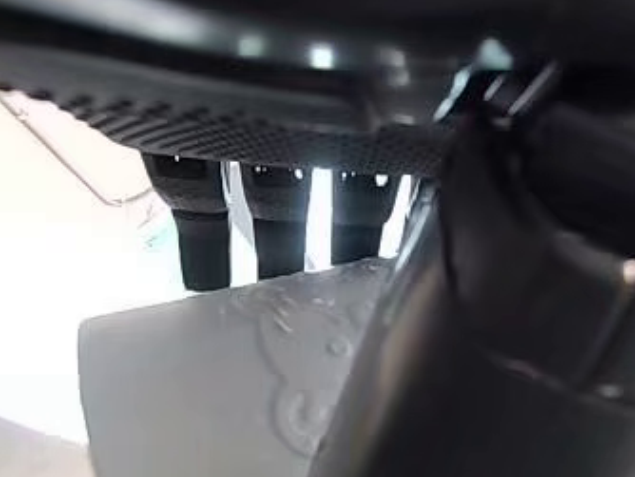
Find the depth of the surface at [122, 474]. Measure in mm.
The camera is 97 mm from the surface at [122, 474].

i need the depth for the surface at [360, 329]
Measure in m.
It's about 0.112 m away.

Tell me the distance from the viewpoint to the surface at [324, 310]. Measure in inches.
Roughly 4.5 in from the viewpoint.

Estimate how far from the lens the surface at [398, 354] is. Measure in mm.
It's 60 mm away.

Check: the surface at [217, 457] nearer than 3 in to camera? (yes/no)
No.

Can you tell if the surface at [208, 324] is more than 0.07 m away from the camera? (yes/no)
Yes.

